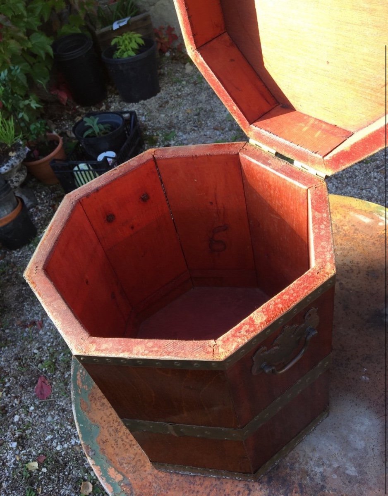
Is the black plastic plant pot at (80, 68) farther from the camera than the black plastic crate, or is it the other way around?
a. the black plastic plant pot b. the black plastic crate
a. the black plastic plant pot
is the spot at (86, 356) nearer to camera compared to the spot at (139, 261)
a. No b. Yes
b. Yes
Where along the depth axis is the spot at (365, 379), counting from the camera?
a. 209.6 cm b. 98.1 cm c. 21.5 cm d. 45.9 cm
b. 98.1 cm
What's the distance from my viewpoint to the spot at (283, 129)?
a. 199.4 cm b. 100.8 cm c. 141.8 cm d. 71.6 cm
b. 100.8 cm
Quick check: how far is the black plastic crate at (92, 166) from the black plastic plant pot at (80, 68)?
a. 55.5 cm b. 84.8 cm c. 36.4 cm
a. 55.5 cm
